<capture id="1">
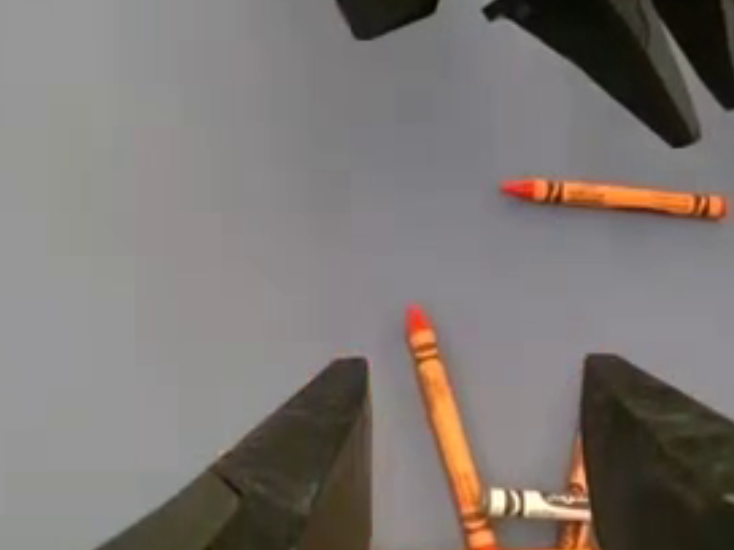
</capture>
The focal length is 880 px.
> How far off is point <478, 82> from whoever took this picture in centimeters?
Roughly 37.9 cm.
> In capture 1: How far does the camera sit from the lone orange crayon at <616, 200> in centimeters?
Roughly 34.9 cm.
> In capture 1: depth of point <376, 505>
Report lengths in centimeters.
Roughly 29.4 cm.
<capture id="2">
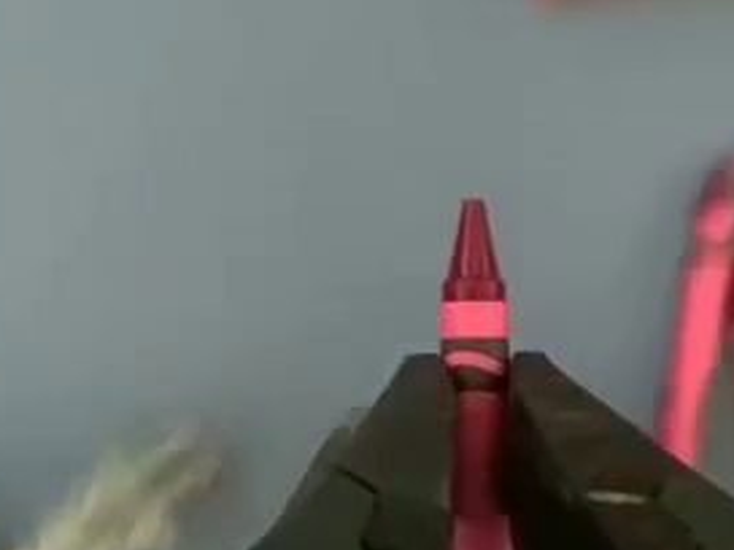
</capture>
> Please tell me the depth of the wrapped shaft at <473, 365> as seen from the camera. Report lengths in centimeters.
Roughly 10.2 cm.
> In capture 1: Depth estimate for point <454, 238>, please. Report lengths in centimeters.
Roughly 34.3 cm.
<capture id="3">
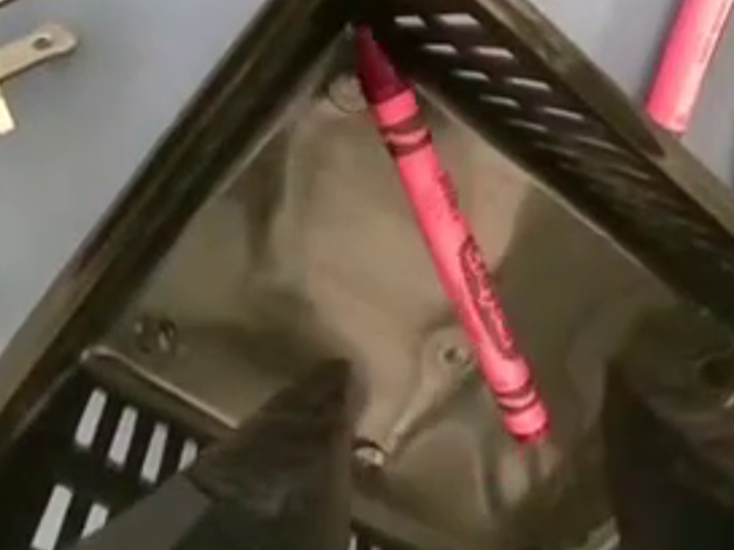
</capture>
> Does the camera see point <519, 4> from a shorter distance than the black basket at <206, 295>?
Yes.
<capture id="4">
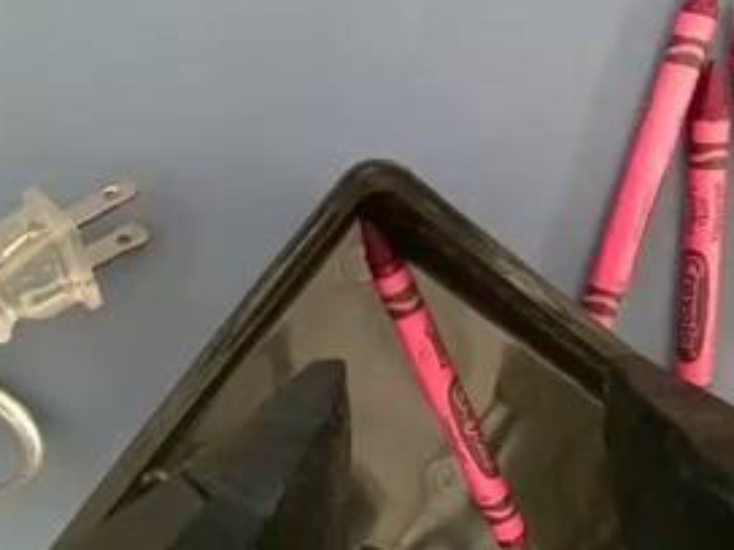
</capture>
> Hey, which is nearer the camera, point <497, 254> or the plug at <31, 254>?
Point <497, 254>.
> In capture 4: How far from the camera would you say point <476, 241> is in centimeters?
Roughly 14.9 cm.
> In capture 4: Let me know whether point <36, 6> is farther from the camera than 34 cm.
No.
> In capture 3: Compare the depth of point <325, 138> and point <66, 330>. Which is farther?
Point <325, 138>.
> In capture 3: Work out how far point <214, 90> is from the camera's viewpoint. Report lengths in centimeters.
Roughly 10.2 cm.
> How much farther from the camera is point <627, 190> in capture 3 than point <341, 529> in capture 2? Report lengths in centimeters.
7.5 cm.
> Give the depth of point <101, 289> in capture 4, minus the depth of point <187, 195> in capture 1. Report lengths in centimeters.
-14.2 cm.
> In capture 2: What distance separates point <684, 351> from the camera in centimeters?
Roughly 19.7 cm.
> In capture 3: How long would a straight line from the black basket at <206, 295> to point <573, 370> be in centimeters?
Roughly 7.9 cm.
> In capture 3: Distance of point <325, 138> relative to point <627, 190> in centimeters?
Roughly 5.5 cm.
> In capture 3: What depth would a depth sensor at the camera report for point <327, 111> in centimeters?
Roughly 16.0 cm.
